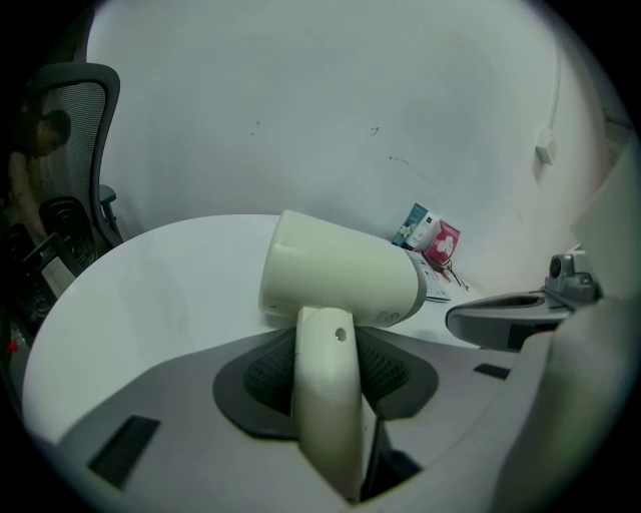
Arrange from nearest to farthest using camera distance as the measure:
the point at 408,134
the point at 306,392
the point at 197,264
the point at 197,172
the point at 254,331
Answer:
the point at 306,392 → the point at 254,331 → the point at 197,264 → the point at 408,134 → the point at 197,172

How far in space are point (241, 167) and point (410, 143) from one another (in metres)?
0.377

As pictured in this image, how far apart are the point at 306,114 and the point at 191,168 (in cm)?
32.4

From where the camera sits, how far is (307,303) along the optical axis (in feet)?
0.278

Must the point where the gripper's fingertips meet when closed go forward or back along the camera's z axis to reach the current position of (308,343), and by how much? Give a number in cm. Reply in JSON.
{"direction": "back", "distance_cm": 3.5}

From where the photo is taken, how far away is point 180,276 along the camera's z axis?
109mm

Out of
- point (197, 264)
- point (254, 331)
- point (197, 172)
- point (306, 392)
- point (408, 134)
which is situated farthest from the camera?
point (197, 172)

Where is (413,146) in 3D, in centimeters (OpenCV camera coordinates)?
(19.6, -23.1, 25.2)

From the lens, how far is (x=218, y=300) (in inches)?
4.39

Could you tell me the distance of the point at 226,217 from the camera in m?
0.200

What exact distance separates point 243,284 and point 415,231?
364 millimetres

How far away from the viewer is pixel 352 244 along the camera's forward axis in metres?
0.091

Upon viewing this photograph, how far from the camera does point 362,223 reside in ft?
1.167

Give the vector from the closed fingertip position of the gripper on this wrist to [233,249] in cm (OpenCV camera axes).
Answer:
(-10.9, -5.9, 5.0)

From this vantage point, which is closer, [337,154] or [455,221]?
[337,154]

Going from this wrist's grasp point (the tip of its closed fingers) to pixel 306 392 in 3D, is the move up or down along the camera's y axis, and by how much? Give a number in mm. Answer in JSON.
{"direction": "down", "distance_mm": 19}

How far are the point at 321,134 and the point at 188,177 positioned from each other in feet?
1.201

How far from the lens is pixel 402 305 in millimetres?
96

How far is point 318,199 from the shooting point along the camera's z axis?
0.333m

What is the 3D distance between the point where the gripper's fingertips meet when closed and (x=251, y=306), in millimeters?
70

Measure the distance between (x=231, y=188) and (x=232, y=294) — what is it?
0.319 m

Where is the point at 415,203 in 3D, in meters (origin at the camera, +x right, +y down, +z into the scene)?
(0.208, -0.113, 0.295)

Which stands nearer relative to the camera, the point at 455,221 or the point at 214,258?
the point at 214,258

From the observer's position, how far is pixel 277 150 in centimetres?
27.9

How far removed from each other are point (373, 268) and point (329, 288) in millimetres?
30

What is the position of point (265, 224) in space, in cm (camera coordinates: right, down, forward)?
(-8.5, -4.6, 22.1)

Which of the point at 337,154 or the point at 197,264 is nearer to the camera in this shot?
the point at 197,264
